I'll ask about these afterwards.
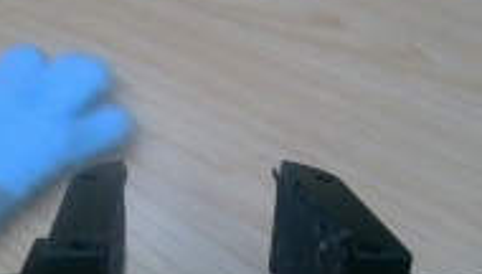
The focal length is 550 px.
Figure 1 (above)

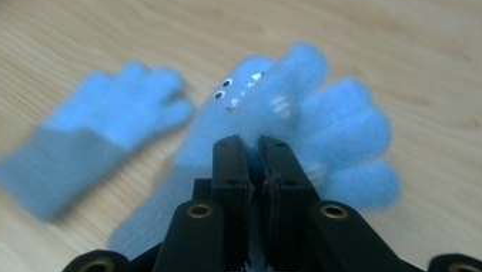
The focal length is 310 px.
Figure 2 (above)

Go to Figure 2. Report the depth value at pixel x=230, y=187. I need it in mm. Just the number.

73

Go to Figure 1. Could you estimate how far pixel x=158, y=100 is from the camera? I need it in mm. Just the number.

226

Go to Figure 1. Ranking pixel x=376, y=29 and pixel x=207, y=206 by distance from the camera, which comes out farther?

pixel x=376, y=29

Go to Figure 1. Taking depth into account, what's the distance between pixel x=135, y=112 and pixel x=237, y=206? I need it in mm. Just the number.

58

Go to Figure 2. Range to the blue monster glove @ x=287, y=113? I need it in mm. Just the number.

102

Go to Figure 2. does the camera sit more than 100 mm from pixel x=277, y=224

no

